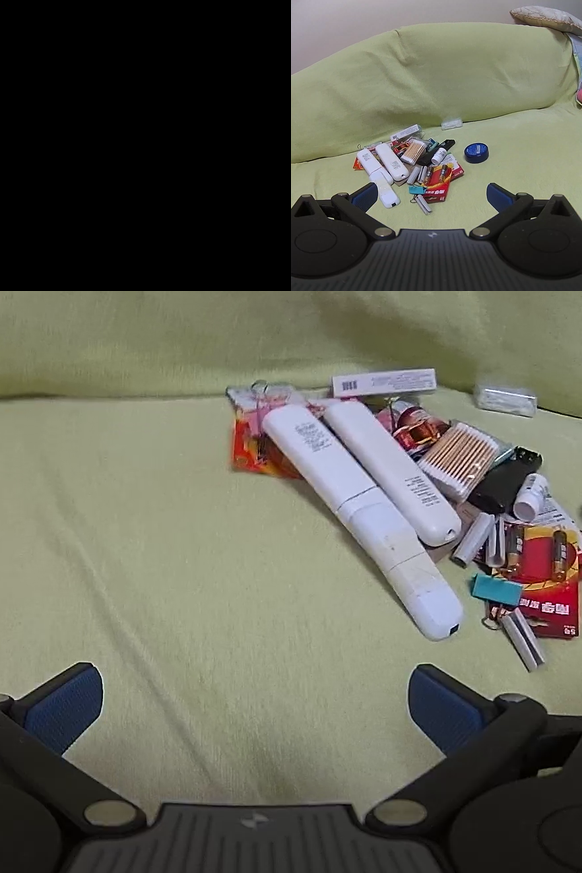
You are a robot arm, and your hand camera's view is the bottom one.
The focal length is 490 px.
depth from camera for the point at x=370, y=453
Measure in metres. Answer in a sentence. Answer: Seen from the camera, the point at x=370, y=453 lies at a depth of 0.429m.
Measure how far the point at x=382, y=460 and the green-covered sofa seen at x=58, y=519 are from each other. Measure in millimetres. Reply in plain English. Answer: Straight-line distance, the point at x=382, y=460 to the green-covered sofa seen at x=58, y=519: 285mm.
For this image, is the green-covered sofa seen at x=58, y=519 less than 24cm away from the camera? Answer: No
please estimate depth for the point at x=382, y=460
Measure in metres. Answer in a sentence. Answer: The range from the camera to the point at x=382, y=460 is 0.426m.
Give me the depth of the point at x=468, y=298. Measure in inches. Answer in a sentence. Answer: The point at x=468, y=298 appears at a camera distance of 21.8in.
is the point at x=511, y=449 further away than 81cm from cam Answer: No
